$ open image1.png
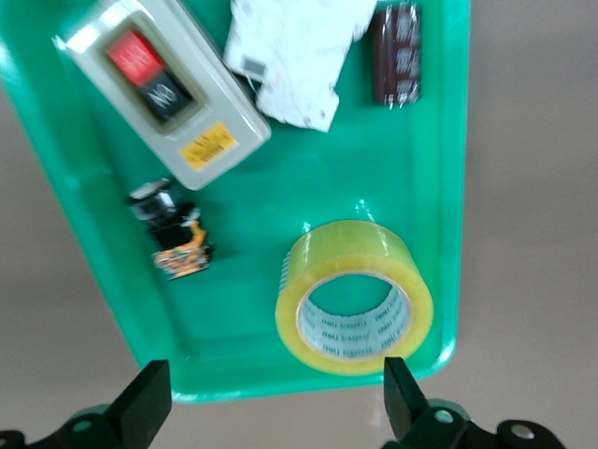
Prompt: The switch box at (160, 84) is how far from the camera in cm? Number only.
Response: 18.2

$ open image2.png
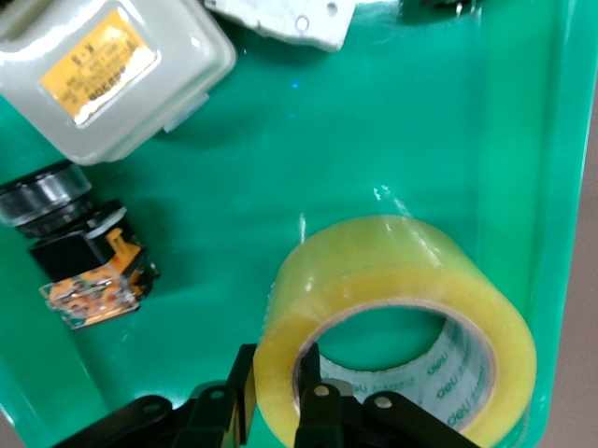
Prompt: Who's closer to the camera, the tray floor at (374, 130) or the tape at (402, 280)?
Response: tape

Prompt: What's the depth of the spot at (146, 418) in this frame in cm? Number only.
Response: 10.4

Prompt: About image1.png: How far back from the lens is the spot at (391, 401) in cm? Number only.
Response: 13.7

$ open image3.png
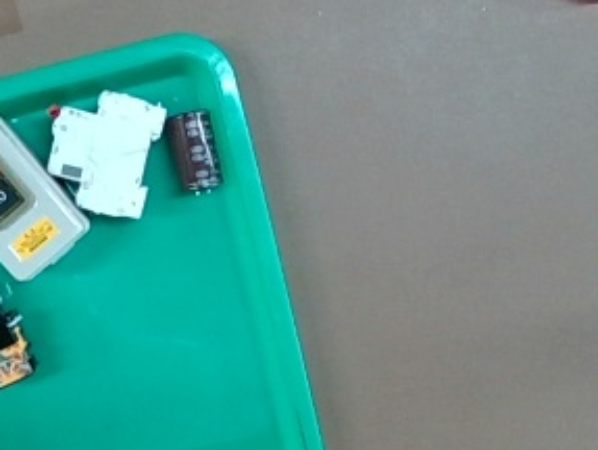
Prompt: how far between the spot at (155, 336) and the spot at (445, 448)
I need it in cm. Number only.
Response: 22.5

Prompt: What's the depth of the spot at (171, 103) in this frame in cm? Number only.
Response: 54.4

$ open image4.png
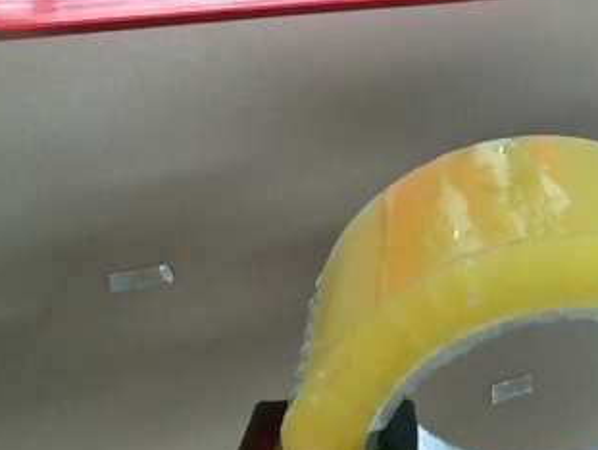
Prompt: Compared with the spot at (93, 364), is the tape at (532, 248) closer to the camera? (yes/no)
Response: yes

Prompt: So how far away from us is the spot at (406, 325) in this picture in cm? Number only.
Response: 12.8

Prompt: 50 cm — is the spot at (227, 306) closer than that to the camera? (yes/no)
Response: yes

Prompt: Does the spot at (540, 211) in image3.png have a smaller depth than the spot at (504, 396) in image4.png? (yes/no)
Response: no

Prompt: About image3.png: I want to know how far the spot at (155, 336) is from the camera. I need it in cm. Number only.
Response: 55.7

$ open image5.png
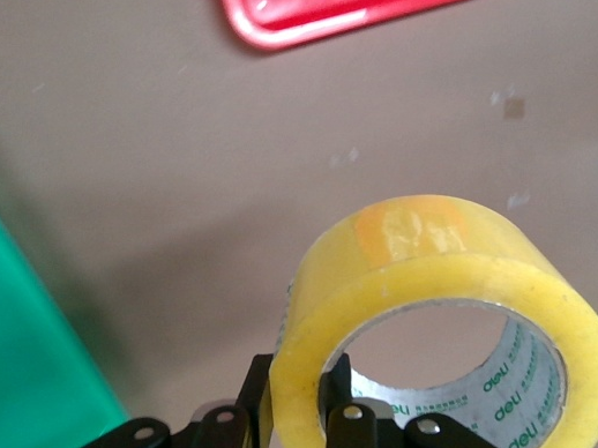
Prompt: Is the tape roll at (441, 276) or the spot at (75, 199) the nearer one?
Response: tape roll at (441, 276)

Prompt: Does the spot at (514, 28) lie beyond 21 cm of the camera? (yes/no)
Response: yes

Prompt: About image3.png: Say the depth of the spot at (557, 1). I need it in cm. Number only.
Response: 58.3

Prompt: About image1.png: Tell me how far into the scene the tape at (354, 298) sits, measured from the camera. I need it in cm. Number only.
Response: 30.7

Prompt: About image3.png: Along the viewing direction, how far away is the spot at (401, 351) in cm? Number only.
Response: 58.8

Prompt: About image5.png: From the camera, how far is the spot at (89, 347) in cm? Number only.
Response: 42.0

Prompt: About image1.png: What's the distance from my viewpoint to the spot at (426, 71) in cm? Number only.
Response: 21.6

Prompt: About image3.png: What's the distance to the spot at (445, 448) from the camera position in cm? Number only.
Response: 60.0

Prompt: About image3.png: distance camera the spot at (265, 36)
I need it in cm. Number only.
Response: 55.4

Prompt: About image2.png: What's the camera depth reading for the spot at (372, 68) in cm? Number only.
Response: 14.0

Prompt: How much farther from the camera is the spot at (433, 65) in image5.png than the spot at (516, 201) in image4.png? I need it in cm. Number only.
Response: 33.1

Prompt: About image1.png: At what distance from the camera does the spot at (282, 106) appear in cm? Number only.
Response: 20.5

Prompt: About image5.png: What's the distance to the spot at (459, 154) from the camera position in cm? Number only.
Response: 49.7

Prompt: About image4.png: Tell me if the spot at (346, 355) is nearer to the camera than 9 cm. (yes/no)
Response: no

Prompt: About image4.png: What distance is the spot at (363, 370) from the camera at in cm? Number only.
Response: 13.3

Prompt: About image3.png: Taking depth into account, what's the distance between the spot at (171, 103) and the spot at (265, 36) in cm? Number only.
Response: 7.7

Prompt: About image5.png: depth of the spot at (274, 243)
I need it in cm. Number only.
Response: 45.3

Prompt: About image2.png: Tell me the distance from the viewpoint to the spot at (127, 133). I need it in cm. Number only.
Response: 10.4

